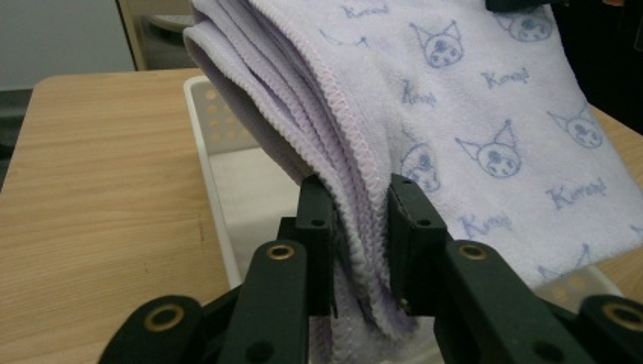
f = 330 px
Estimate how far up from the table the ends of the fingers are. approx. 0.154 m
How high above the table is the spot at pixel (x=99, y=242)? approx. 0.000 m
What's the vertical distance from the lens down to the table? approx. 0.236 m
